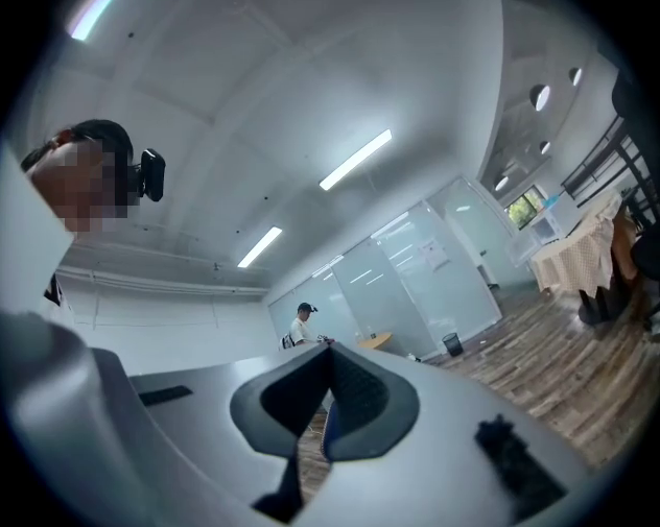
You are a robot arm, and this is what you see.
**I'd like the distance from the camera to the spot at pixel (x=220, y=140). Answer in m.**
1.71

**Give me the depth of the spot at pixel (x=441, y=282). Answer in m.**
2.21

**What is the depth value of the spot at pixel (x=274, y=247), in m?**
3.75

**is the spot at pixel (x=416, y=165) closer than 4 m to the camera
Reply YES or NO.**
YES

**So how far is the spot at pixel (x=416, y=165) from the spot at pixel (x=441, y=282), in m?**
2.33

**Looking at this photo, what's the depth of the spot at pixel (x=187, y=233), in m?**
2.64

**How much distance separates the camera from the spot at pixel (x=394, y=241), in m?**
2.71

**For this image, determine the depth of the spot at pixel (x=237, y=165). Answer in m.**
2.13

